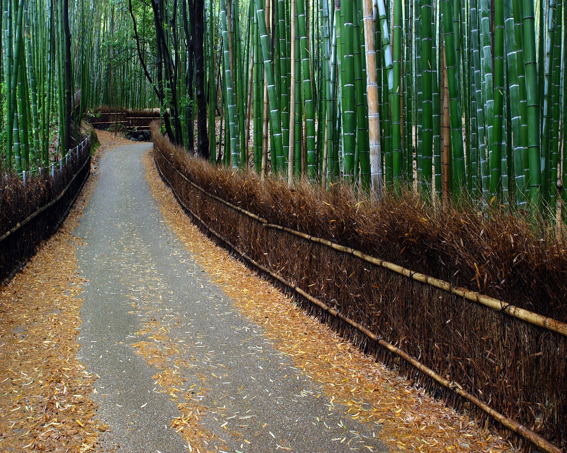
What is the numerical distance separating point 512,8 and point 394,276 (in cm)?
148

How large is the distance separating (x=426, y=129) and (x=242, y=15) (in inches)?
401

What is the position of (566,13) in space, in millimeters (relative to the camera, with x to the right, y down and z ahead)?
(1512, -1138, 2787)

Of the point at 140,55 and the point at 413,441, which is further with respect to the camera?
the point at 140,55

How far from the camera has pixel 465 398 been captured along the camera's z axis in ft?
7.70

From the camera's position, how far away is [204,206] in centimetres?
728

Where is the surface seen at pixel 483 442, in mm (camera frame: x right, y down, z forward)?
(828, 896, 2158)

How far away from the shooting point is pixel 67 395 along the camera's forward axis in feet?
8.64

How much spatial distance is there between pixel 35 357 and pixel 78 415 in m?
0.82

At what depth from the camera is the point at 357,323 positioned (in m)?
3.28

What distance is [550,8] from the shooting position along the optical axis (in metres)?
2.78

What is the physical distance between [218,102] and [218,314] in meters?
14.0

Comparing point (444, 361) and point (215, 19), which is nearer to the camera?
point (444, 361)

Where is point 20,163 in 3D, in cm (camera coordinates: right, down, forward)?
(-370, -90, 734)

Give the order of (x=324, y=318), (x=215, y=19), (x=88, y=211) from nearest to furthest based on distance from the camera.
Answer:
(x=324, y=318) < (x=88, y=211) < (x=215, y=19)

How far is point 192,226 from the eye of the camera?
25.8 feet

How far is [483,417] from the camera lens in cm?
224

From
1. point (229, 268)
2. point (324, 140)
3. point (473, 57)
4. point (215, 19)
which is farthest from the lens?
point (215, 19)

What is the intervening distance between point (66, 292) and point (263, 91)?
2932mm

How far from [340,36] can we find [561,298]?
260 centimetres

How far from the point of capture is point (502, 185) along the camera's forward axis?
2.82 meters

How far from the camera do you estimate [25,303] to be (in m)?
4.10

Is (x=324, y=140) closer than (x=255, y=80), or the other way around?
(x=324, y=140)
